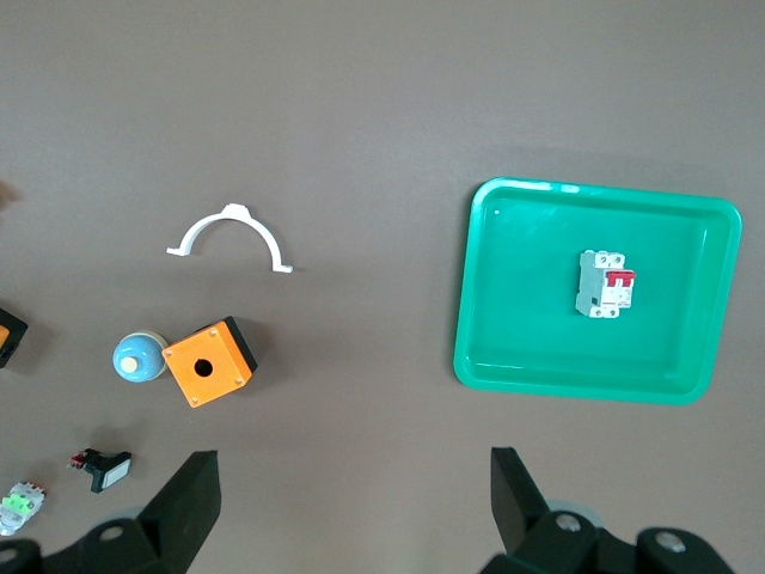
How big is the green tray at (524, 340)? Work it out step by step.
Real span ≈ 32.7 cm
Edge pixels: (464, 280), (724, 306)
Span in pixels = √((724 − 464)² + (306 − 280)²) = 261 px
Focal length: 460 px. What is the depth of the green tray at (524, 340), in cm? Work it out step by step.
Distance = focal length × real span ÷ span in pixels = 460 × 32.7 ÷ 261 = 57.6 cm
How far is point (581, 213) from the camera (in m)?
0.578
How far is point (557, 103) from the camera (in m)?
0.557
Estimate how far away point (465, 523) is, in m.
0.642
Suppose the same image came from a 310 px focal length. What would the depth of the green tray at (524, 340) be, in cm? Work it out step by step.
Distance = focal length × real span ÷ span in pixels = 310 × 32.7 ÷ 261 = 38.8 cm
